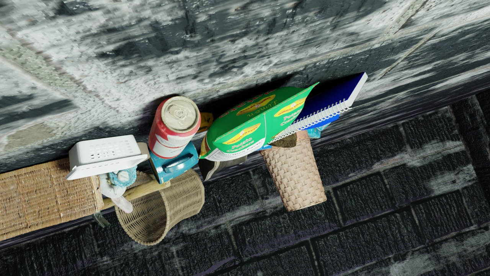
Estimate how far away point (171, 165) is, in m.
0.766
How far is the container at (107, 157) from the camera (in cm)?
63.7
